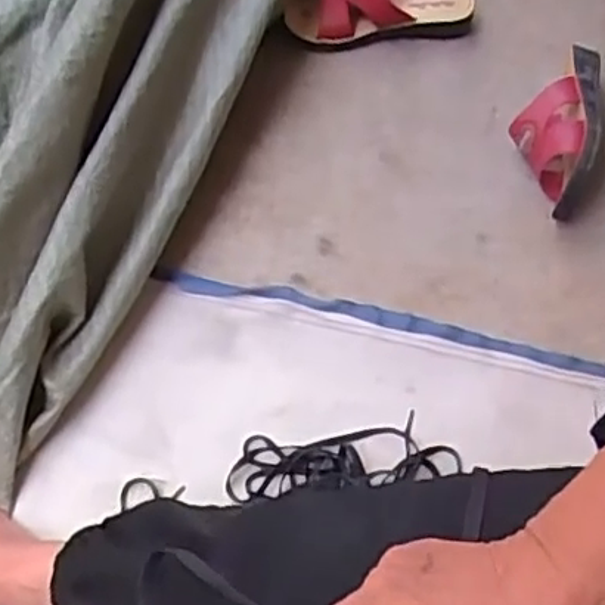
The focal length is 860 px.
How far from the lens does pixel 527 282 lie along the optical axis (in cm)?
90.2

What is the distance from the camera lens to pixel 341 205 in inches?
37.86

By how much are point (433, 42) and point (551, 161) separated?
0.25m

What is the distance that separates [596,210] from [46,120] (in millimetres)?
580

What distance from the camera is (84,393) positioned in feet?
2.90

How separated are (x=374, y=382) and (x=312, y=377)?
0.06 meters

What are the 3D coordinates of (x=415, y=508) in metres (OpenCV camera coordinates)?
(0.060, 0.108, 0.452)

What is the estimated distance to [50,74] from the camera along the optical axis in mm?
831

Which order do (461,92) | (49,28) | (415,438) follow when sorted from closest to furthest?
(415,438) → (49,28) → (461,92)

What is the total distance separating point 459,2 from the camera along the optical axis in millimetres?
1062

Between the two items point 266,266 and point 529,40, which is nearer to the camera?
point 266,266

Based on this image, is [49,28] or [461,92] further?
[461,92]

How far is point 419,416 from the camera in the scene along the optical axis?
831 millimetres

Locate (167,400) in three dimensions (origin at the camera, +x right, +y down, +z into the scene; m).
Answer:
(-0.135, 0.098, 0.878)

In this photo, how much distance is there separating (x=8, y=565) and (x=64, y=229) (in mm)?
302

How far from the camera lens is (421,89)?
1040 mm

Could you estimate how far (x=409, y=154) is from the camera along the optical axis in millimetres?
990

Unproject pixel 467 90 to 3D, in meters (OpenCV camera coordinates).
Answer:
(0.203, -0.262, 1.041)

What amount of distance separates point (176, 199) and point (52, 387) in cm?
22.9

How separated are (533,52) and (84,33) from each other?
1.946 feet

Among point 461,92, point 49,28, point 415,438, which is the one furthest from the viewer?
point 461,92

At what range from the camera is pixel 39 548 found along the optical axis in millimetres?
725

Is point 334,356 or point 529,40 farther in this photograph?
point 529,40
